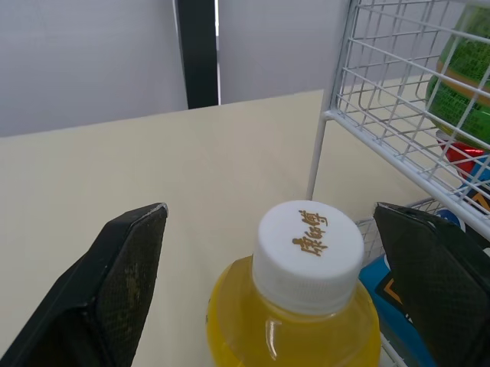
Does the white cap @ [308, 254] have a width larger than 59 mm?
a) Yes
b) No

b

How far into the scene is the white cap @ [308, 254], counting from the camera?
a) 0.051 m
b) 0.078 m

b

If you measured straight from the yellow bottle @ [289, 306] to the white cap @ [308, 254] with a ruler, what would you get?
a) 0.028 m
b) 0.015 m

b

